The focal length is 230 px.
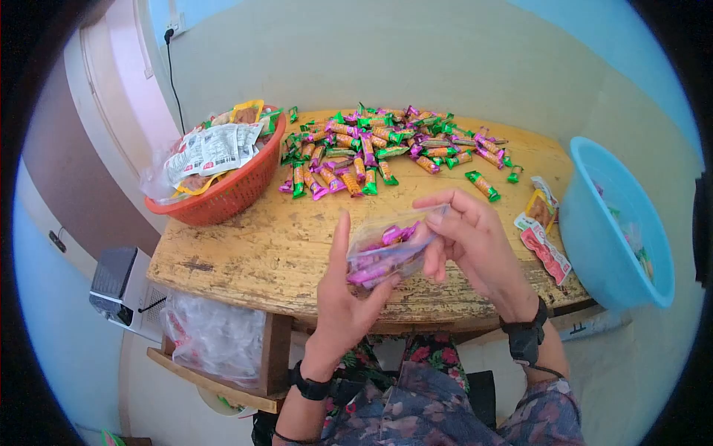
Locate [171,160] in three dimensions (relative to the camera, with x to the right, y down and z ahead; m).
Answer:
(-0.422, -0.154, 0.350)

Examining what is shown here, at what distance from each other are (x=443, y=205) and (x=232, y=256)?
36.4cm

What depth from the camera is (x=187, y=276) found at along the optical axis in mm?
350

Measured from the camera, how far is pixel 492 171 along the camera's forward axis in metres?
0.499

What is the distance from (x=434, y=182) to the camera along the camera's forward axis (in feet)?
1.546

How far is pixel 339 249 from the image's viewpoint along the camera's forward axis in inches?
9.52

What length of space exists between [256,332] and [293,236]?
0.674ft

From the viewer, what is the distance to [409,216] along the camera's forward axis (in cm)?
24.2

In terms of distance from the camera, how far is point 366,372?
0.479 m

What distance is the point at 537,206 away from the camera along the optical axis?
0.413 meters

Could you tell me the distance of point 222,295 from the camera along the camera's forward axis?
330 mm

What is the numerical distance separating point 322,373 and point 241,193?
12.97 inches

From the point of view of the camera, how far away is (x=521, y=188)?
475 millimetres

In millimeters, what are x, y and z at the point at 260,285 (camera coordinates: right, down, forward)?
(-170, 90, 340)

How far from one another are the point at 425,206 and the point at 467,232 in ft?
0.184

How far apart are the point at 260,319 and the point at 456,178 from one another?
507 mm

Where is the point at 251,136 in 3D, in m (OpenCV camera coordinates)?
(-0.218, -0.182, 0.380)
